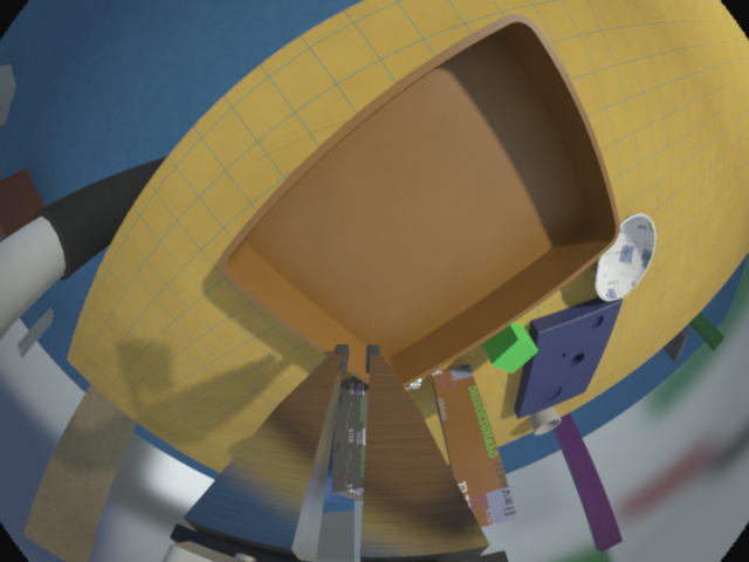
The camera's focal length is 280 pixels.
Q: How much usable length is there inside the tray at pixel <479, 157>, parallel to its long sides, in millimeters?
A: 225
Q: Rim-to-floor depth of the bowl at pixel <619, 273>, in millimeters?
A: 22
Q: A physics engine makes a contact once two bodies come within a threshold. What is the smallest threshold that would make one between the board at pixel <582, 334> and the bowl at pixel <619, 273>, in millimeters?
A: 13
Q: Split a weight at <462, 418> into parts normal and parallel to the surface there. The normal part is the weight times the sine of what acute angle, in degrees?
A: 0
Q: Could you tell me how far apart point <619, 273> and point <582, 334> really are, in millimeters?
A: 77
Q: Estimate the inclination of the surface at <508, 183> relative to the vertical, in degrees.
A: 90
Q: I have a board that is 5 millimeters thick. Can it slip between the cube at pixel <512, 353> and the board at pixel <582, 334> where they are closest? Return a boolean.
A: true
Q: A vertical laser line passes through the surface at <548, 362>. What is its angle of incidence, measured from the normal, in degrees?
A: 0
